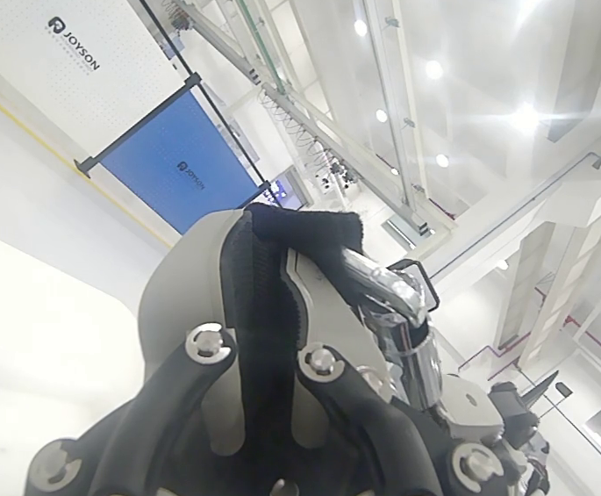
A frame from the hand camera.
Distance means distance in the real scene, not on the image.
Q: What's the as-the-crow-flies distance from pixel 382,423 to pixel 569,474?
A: Roughly 7.92 metres.
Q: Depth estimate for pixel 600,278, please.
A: About 5.56 metres from the camera.
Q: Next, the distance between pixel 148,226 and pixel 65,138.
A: ~1.03 metres
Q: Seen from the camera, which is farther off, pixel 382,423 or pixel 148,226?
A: Pixel 148,226 sits farther back.
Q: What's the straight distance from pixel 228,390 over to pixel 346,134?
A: Straight line: 6.74 metres.
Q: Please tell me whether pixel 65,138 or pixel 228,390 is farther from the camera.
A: That's pixel 65,138.
